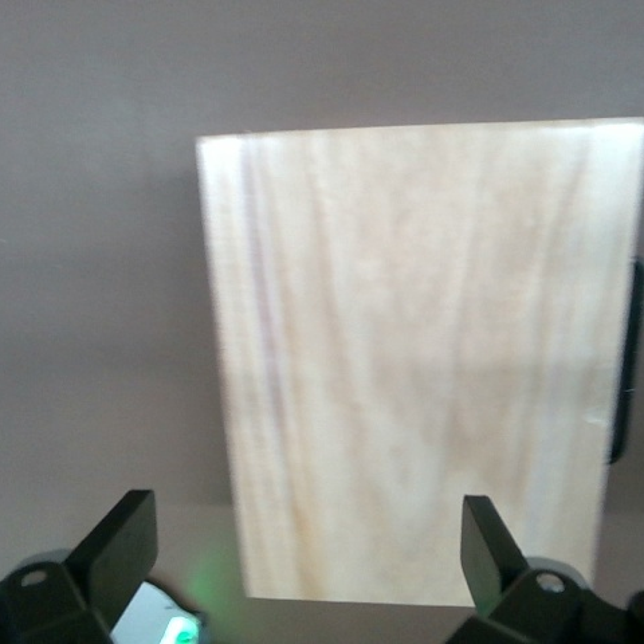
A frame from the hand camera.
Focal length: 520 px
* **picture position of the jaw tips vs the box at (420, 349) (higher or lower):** lower
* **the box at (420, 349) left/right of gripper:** right
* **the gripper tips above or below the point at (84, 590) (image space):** above
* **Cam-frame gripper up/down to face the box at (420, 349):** up
